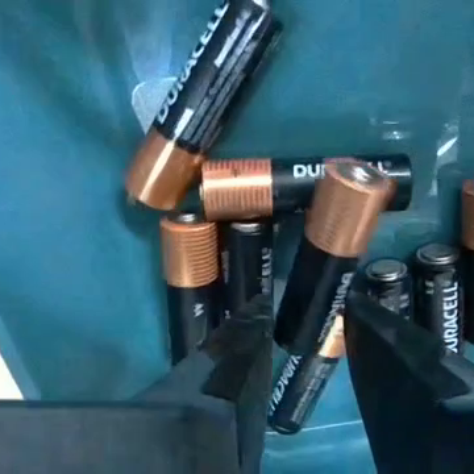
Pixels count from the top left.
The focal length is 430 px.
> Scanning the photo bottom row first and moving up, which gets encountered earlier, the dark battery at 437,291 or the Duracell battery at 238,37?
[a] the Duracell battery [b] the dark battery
[b]
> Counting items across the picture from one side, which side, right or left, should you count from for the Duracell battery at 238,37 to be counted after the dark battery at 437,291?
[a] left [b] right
[b]
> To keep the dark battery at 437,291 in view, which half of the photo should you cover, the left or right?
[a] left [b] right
[a]
